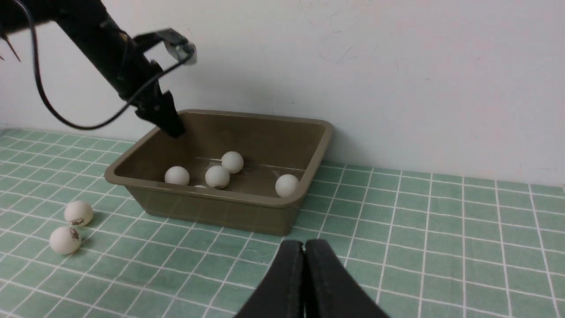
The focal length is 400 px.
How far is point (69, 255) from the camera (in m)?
0.587
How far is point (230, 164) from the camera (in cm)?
70.5
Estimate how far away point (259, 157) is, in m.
0.740
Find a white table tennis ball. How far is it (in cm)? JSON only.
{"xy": [65, 240], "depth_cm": 57.4}
